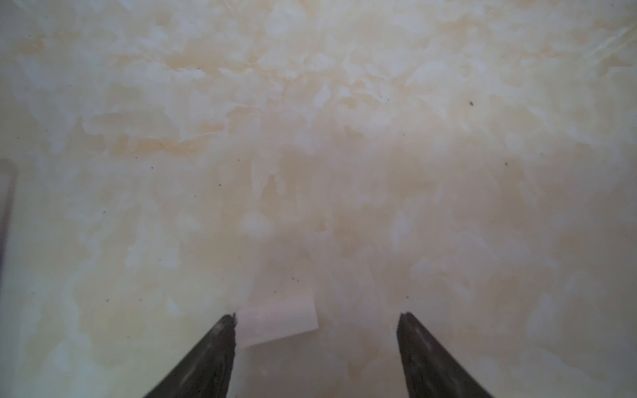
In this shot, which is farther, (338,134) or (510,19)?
(510,19)

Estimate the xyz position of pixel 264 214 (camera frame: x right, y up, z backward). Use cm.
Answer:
(-2.8, -0.7, -11.9)

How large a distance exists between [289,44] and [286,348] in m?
0.160

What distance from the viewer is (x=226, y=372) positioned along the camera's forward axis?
8.6cm

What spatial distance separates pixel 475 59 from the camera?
142mm

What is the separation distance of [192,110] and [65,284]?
0.337 feet

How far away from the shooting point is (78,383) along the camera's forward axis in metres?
0.102

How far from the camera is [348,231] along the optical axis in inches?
4.69

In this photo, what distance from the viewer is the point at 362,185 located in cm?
12.4

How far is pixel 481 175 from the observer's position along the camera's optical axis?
0.128m

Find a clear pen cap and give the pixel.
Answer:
(277, 320)

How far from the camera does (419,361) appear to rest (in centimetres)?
7.8

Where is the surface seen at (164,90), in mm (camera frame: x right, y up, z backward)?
(-88, 59, -129)

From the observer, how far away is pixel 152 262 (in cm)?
11.2

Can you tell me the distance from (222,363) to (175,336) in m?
0.041

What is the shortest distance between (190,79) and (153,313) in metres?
0.120
